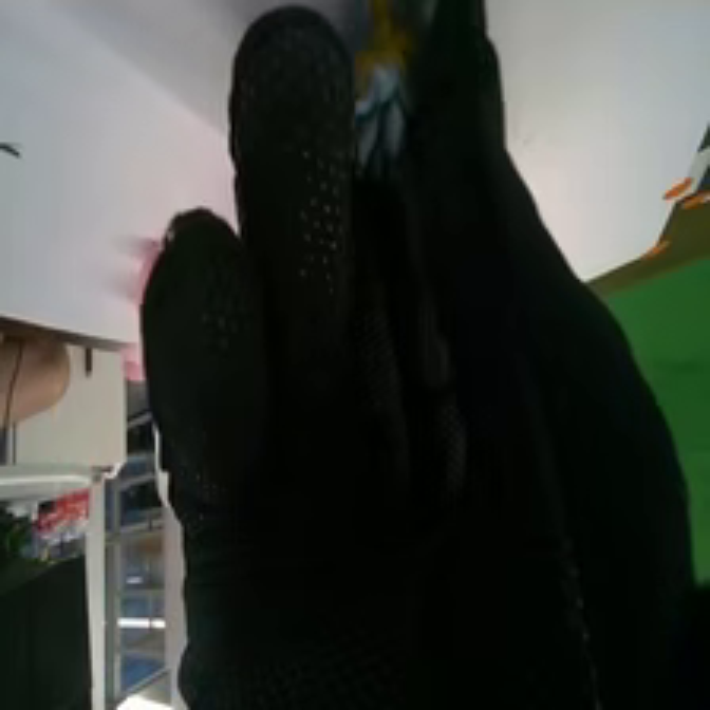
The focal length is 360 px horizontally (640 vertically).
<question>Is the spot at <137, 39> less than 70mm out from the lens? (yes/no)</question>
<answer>no</answer>
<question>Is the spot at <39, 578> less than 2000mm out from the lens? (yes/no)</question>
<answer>yes</answer>
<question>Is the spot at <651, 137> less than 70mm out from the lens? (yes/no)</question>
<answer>no</answer>
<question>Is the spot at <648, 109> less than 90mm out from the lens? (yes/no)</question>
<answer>no</answer>
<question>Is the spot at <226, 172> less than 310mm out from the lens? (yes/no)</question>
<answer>yes</answer>
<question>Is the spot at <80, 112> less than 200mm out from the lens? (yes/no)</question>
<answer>yes</answer>
